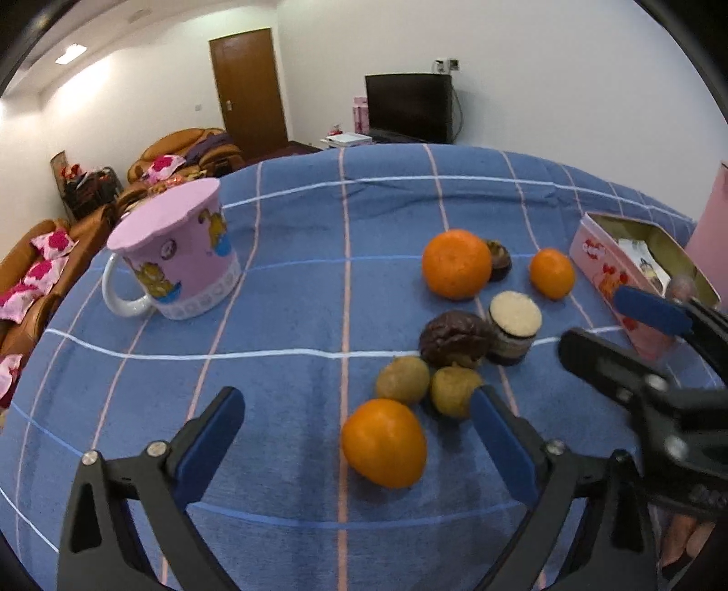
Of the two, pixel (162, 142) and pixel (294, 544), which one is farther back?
Pixel (162, 142), by depth.
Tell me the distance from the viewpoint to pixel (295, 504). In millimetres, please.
The camera is 101 millimetres from pixel (295, 504).
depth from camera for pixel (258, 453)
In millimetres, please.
Pixel (258, 453) sits about 118 millimetres away.
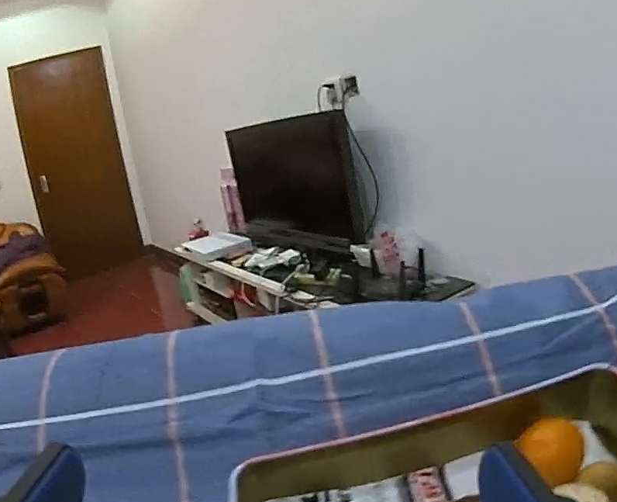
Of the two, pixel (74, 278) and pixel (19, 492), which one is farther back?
Pixel (74, 278), by depth.
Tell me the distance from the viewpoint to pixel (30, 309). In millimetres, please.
The camera is 2829 millimetres from pixel (30, 309).
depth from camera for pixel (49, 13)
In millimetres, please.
Pixel (49, 13) sits about 3563 millimetres away.
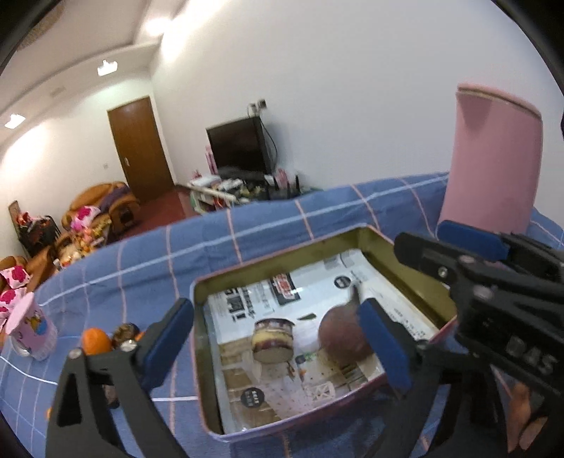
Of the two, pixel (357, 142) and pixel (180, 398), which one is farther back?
Pixel (357, 142), by depth.
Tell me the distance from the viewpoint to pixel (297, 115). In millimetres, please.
The camera is 1210 millimetres from pixel (297, 115).
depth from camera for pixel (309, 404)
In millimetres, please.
Pixel (309, 404) sits about 126 millimetres away.
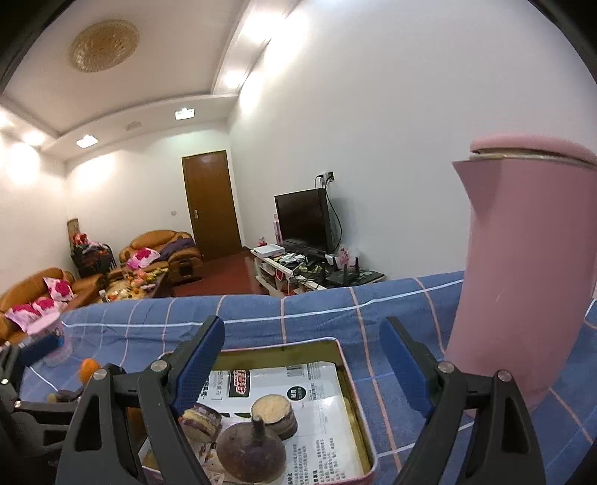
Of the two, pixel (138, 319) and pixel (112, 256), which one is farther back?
Pixel (112, 256), by depth.
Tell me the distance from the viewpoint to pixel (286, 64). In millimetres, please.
The camera is 1611 millimetres from pixel (286, 64).
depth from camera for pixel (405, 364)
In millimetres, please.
Pixel (405, 364) sits about 76 millimetres away.
